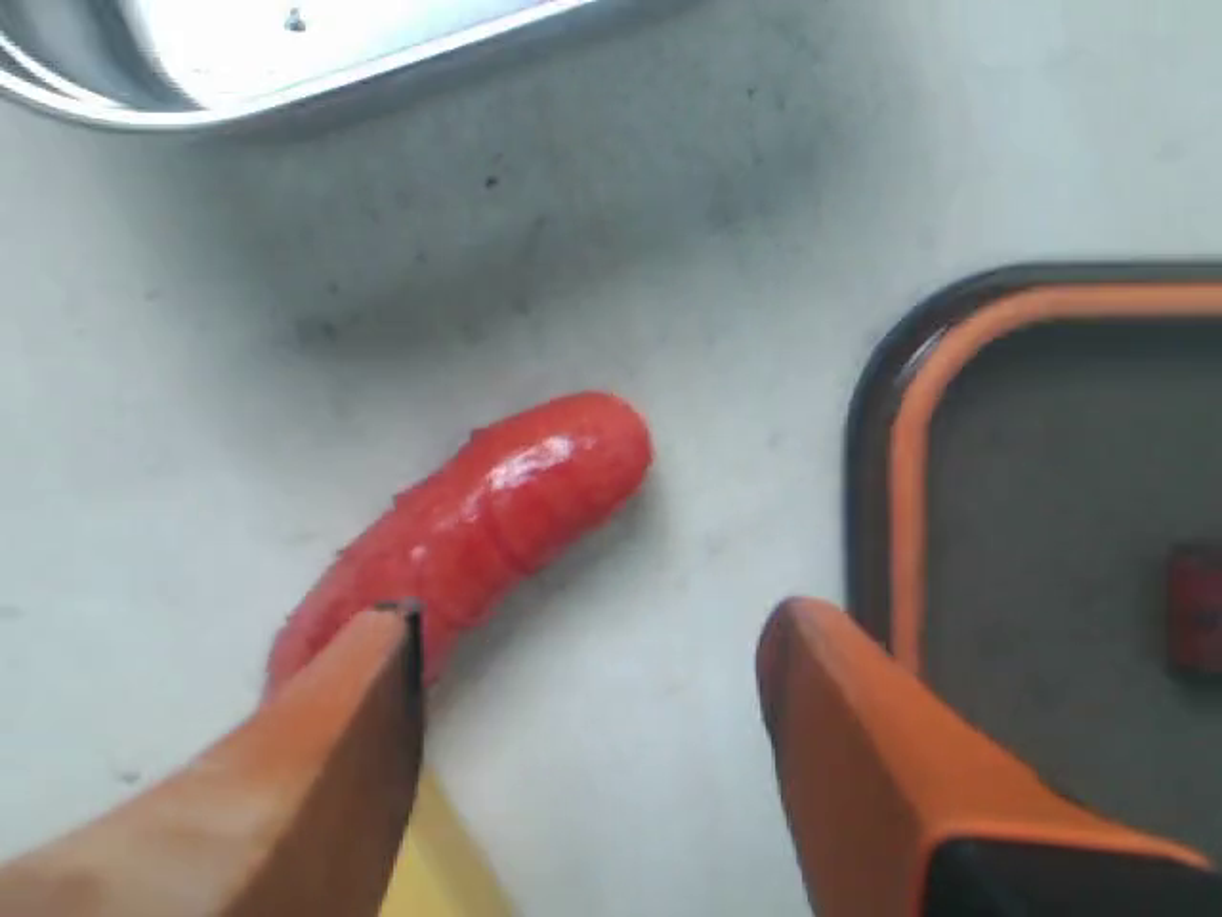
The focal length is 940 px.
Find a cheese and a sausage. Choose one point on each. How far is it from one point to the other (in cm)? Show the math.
Cheese: at (449, 866), depth ≈ 17.4 cm
Sausage: at (482, 522), depth ≈ 16.4 cm
Gap in the image plane ≈ 6.4 cm
Depth gap = 17.4 − 16.4 = 1.0 cm
Straight-line distance = √(gap in the image plane² + depth gap²) = √(6.4² + 1.0²) = 6.5 cm
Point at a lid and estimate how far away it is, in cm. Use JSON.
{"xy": [1070, 518], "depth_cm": 20.5}
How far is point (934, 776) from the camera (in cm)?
7.8
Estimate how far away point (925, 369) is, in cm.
18.7
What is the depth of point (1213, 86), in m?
0.202
